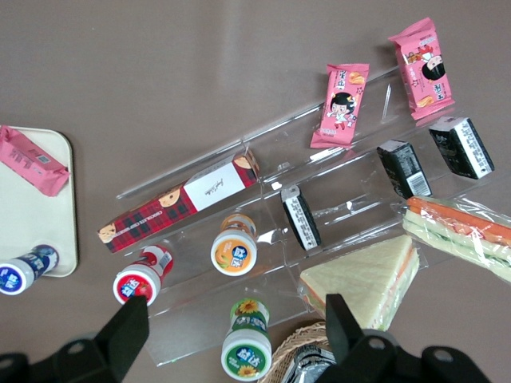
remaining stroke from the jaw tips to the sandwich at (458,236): 16.6 centimetres.
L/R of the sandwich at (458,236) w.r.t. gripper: Right.
